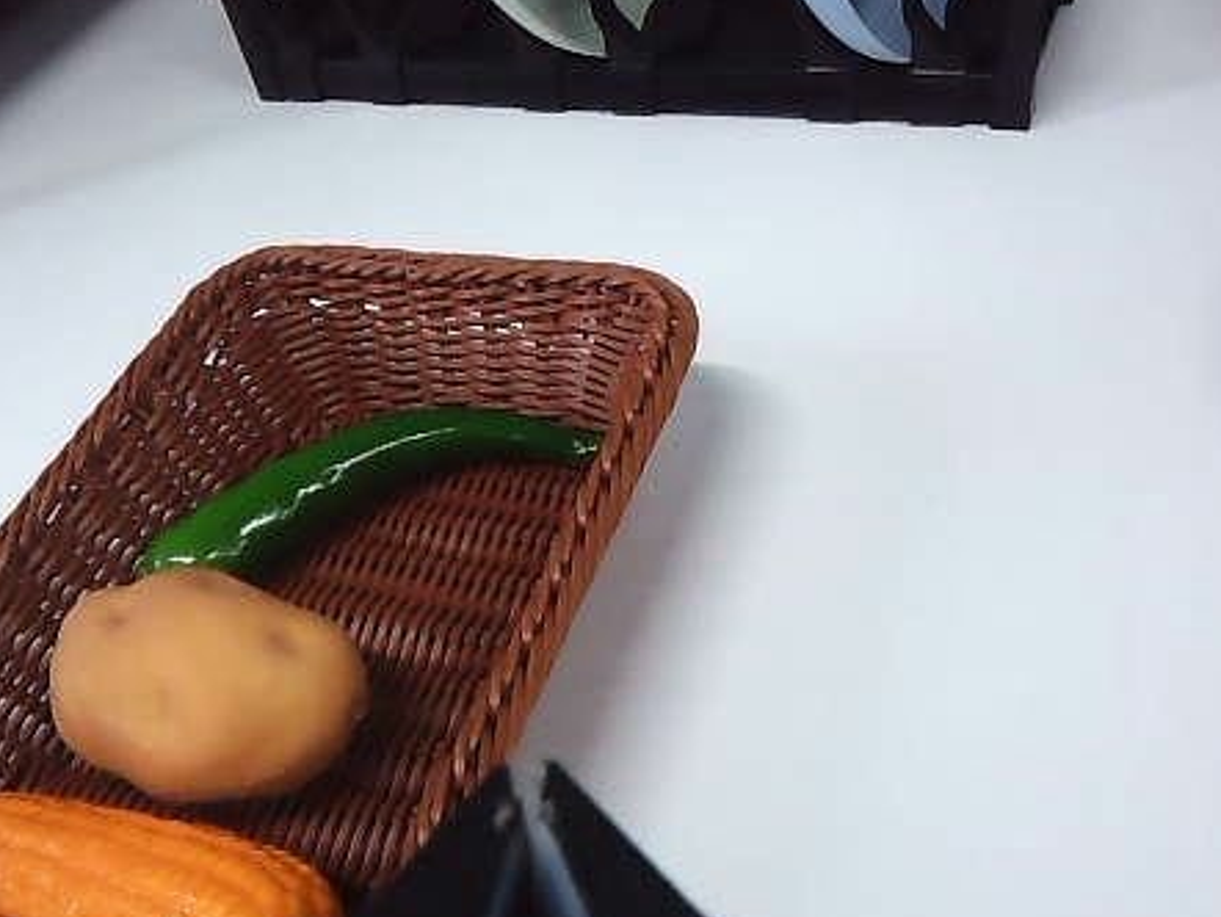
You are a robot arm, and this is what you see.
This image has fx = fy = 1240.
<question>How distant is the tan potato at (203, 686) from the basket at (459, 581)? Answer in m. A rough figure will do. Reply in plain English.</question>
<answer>0.11 m or so.</answer>
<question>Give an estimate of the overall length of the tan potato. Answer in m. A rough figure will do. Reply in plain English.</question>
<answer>Approximately 0.08 m.</answer>
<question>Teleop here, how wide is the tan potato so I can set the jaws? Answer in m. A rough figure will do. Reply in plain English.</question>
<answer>About 0.06 m, judging by the image.</answer>
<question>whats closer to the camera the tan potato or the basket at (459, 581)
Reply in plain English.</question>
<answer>The tan potato, I think.</answer>
